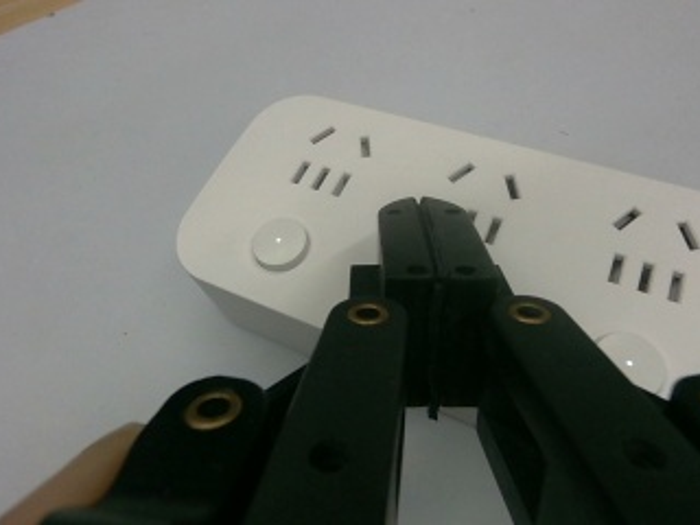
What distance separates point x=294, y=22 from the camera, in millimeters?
It's roughly 223 mm from the lens.
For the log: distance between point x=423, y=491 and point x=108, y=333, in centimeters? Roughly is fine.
Just about 11 cm.
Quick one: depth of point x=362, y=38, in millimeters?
I'd say 210 mm.
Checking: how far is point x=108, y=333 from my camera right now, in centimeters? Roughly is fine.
Roughly 16 cm from the viewpoint.
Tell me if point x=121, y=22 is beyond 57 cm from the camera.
No
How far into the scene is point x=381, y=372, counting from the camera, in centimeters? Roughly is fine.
Approximately 6 cm.
